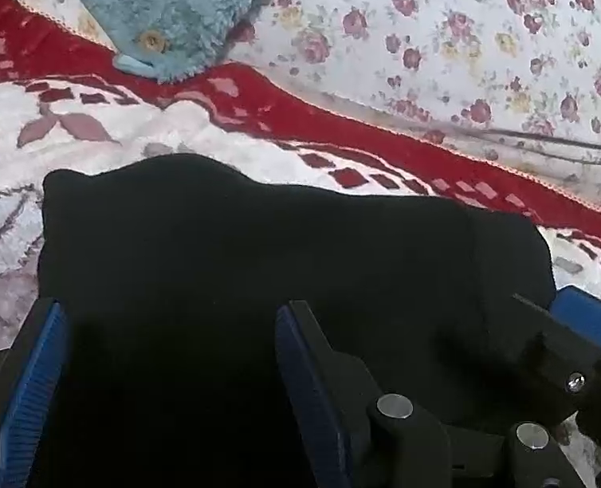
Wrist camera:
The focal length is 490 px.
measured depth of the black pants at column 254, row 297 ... 17.0 centimeters
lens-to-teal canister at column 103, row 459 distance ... not in view
